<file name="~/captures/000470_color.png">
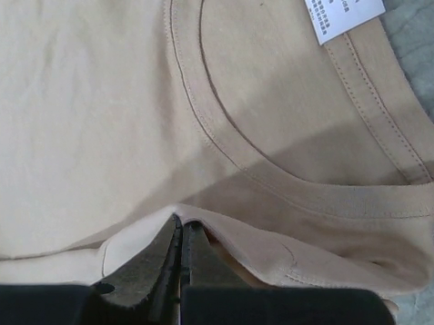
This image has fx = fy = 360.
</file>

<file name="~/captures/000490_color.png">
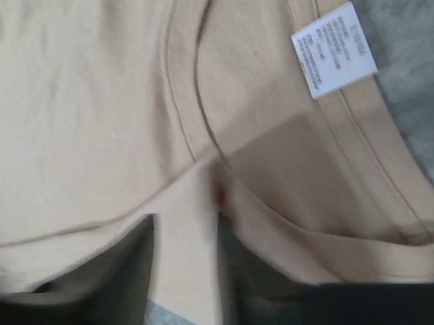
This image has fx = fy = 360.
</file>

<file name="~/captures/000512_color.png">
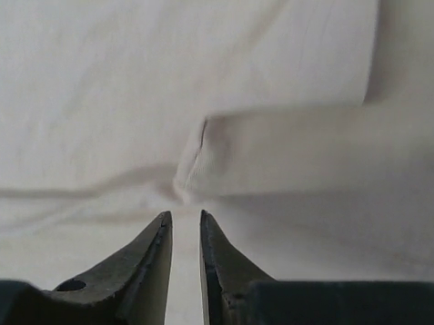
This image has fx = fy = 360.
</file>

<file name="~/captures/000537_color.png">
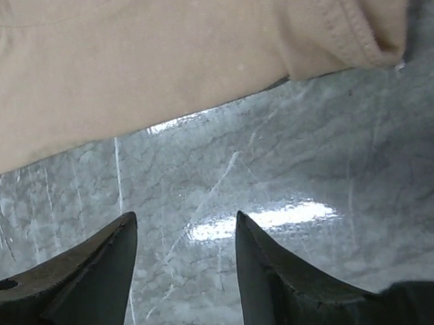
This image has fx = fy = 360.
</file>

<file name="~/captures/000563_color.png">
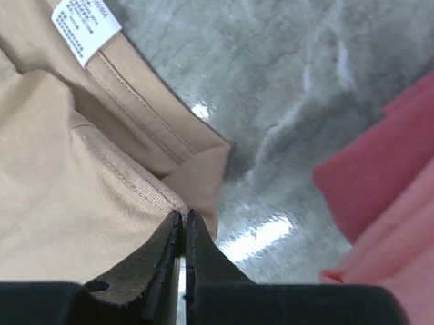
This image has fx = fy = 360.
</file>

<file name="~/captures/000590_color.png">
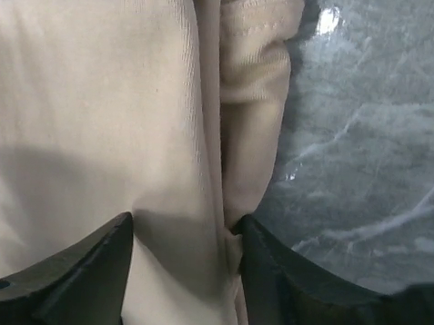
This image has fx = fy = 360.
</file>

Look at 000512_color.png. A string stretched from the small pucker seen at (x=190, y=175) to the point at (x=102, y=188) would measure six centimetres.
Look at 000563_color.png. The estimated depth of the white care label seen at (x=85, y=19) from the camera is eighteen centimetres.
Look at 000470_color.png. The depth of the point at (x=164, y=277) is eight centimetres.
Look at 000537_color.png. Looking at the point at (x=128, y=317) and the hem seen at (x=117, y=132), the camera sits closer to the hem seen at (x=117, y=132).
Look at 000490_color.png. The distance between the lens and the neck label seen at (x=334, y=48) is sixteen centimetres.
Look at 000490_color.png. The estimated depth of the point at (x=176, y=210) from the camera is twenty-five centimetres.
